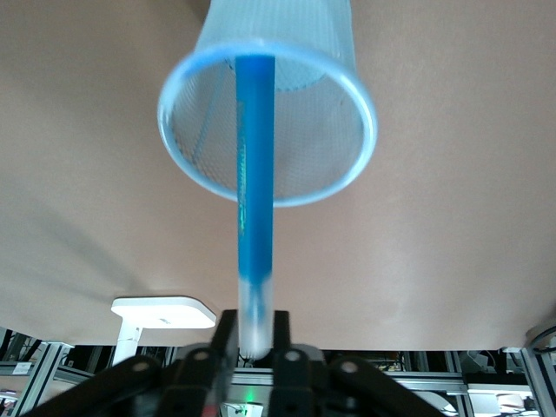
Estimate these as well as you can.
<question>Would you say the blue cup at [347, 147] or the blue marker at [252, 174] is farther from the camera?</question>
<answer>blue cup</answer>
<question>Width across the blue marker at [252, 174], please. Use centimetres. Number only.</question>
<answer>1.3</answer>
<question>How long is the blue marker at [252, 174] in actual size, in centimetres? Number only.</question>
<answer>12.1</answer>
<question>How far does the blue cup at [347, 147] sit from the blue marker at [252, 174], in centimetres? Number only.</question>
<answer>6.0</answer>
